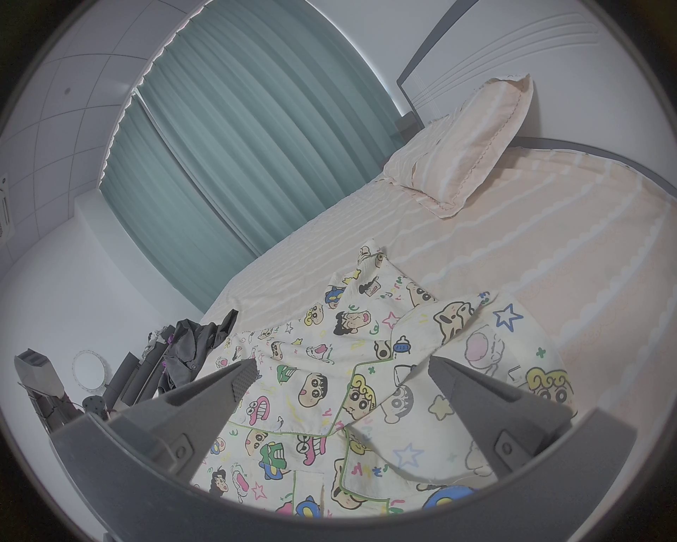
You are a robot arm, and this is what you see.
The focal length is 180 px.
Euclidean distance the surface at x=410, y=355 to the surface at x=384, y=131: 1.608 m
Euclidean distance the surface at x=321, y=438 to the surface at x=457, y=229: 0.359 m
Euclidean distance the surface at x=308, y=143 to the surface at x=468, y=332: 1.545 m
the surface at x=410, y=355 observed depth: 0.158 m
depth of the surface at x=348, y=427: 0.152 m
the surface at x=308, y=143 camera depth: 1.225 m
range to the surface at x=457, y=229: 0.279 m
